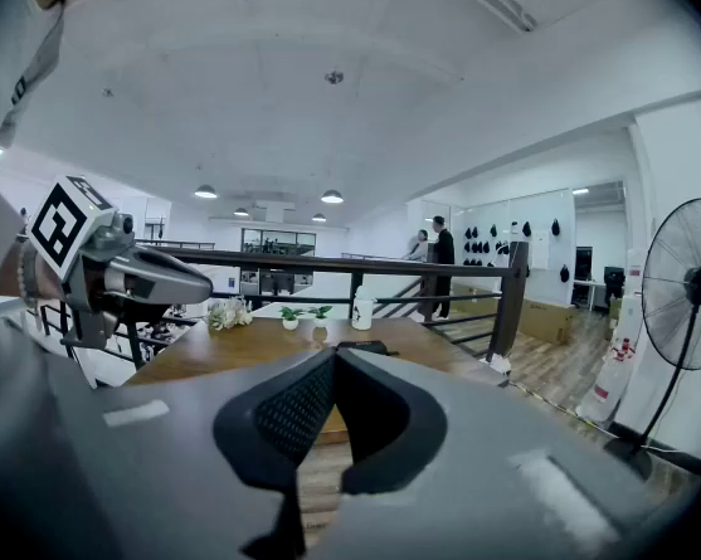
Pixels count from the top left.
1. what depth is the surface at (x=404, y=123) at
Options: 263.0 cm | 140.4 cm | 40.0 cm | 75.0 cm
263.0 cm
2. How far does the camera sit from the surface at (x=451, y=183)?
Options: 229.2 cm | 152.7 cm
229.2 cm
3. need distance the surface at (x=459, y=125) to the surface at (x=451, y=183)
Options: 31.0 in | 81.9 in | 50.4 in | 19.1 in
31.0 in
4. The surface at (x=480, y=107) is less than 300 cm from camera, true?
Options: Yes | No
Yes
